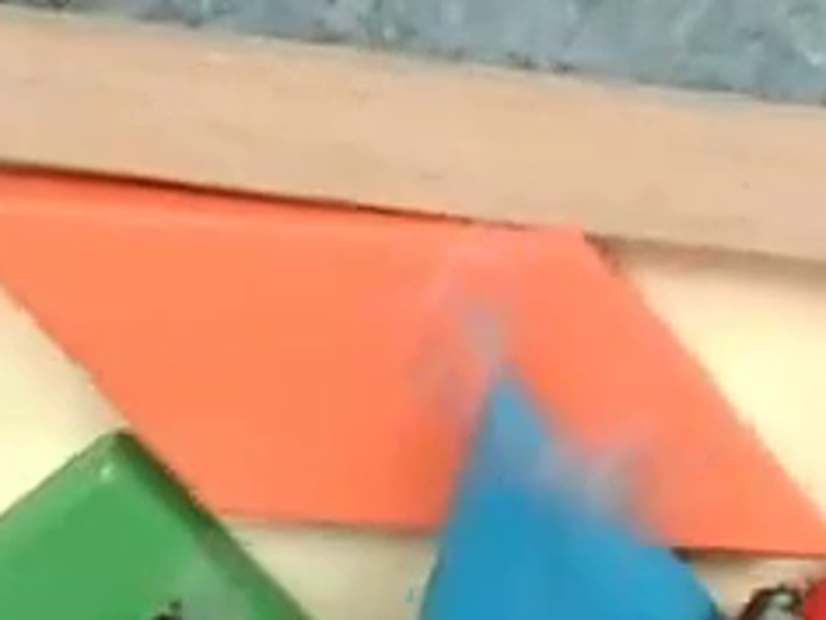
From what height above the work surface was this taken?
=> It's 0.120 metres up.
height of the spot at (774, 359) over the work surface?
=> It's 0.000 metres up.
